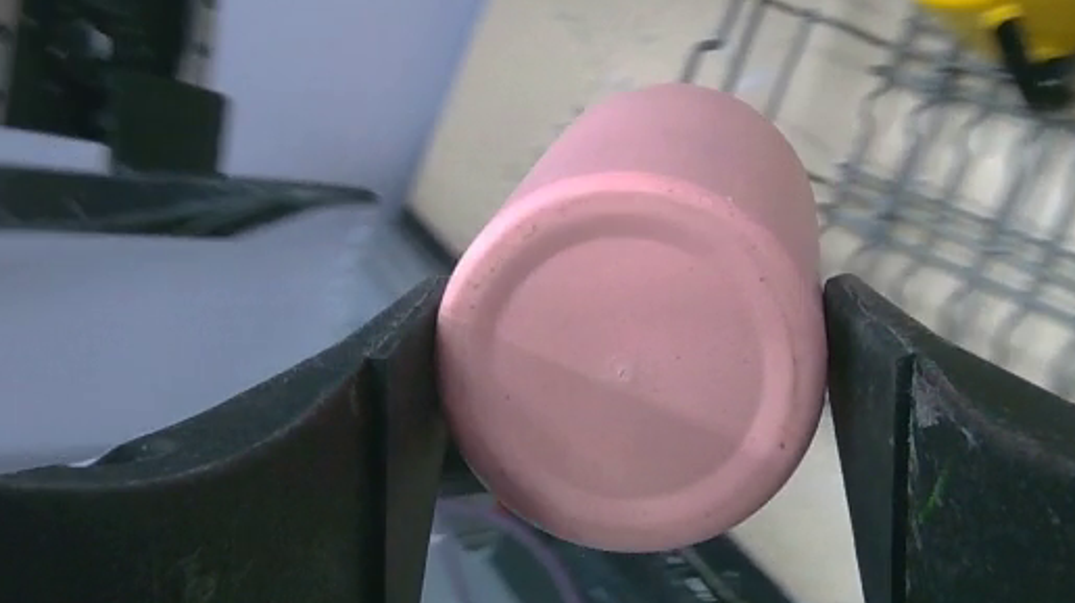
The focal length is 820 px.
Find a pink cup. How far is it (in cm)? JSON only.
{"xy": [631, 326], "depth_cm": 12.2}
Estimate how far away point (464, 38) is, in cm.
79.7
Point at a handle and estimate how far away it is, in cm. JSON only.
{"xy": [1040, 78], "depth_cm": 35.5}
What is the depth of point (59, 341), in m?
0.689
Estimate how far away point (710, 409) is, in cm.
12.2
